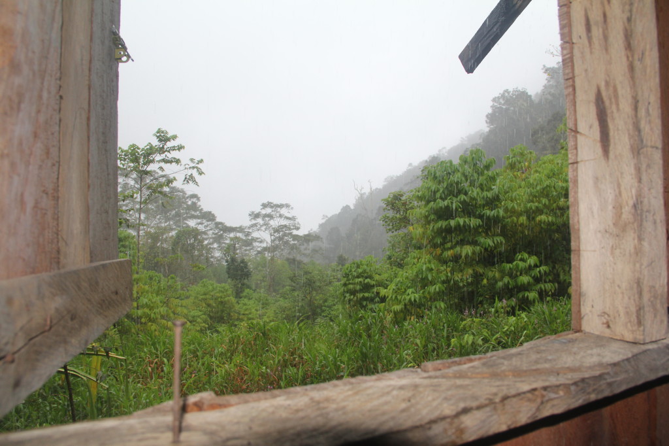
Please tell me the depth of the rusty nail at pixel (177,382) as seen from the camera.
approximately 24.6 centimeters

